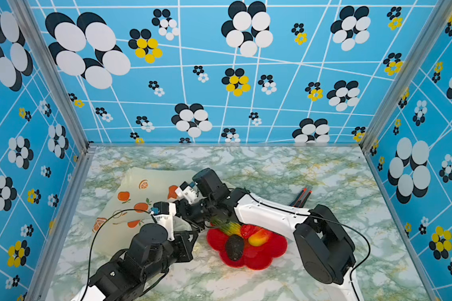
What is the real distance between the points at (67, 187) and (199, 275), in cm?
64.2
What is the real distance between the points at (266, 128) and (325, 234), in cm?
68.2
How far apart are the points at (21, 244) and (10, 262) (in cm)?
6.4
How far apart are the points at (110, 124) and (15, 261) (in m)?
0.586
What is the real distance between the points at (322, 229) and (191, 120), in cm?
73.1
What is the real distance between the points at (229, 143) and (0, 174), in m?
0.823
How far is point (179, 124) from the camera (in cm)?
119.5
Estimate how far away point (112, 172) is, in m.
1.145
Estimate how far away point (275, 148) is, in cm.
122.6
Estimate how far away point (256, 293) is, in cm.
85.5
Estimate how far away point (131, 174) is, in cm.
102.9
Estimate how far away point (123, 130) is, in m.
1.219
